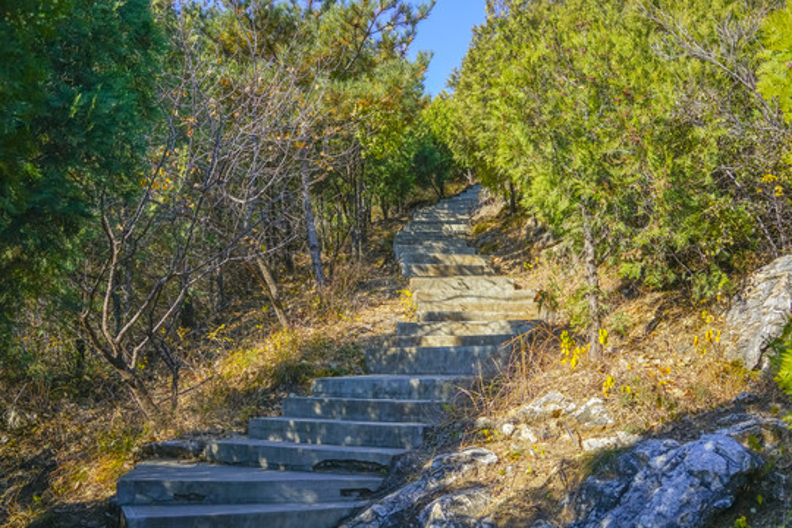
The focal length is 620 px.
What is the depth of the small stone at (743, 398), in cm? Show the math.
Edges: (733, 398), (757, 397)
Physical span ~ 16.5 cm
Apparent span = sqrt((757 - 733)**2 + (398 - 397)**2) = 24 px
Depth = focal length * physical span / apparent span = 620 * 16.5 / 24 = 426.2 cm
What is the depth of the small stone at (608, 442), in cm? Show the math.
Edges: (582, 448), (638, 435)
Physical span ~ 38.4 cm
Apparent span = sqrt((638 - 582)**2 + (448 - 435)**2) = 57 px
Depth = focal length * physical span / apparent span = 620 * 38.4 / 57 = 417.7 cm
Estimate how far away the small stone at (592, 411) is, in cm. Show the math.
Edges: (571, 416), (612, 416)
Physical span ~ 29.2 cm
Apparent span = 612 - 571 = 41 px
Depth = focal length * physical span / apparent span = 620 * 29.2 / 41 = 441.6 cm
